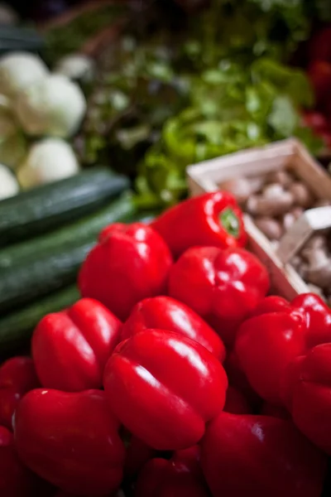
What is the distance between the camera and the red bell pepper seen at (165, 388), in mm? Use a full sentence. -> The camera sees the red bell pepper seen at (165, 388) at a depth of 553 millimeters.
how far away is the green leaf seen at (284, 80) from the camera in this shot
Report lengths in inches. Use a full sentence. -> From where the picture was taken, the green leaf seen at (284, 80) is about 37.6 inches away.
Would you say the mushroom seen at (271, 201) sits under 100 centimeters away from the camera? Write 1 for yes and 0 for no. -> 1
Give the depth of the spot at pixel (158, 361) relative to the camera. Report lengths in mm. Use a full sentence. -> In this image, the depth of the spot at pixel (158, 361) is roughly 556 millimeters.
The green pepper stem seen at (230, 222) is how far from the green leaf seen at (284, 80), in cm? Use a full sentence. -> The distance separating the green leaf seen at (284, 80) and the green pepper stem seen at (230, 222) is roughly 33.8 centimeters.
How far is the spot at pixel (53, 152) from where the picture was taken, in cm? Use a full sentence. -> The spot at pixel (53, 152) sits 89.3 centimeters from the camera.
